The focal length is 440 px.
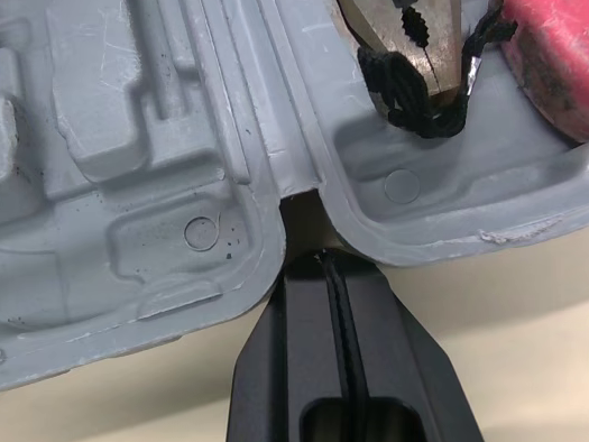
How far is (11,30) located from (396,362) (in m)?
0.118

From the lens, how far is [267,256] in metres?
0.080

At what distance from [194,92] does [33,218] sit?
1.83 inches

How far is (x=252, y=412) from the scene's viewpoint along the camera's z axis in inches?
2.36

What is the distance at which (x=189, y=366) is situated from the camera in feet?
0.310

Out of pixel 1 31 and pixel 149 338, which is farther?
pixel 1 31

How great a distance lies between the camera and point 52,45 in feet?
0.320

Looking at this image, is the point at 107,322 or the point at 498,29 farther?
the point at 498,29

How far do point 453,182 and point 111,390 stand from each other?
0.087m

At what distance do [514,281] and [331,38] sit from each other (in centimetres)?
6.6

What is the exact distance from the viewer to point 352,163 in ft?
0.319

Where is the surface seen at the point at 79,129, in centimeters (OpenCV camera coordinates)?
(-4.8, -2.0, 9.5)

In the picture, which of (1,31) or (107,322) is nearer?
(107,322)

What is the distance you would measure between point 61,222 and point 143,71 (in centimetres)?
3.9

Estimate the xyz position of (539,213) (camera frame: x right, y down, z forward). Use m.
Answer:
(0.046, -0.001, 0.083)

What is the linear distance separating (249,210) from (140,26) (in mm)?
56

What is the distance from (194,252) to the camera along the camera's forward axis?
96 millimetres

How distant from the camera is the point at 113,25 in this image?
0.102m

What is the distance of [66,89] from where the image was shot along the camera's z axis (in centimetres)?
9.8

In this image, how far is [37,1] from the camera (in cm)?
11.0

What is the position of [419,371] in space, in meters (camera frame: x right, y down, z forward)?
(0.018, 0.022, 0.063)
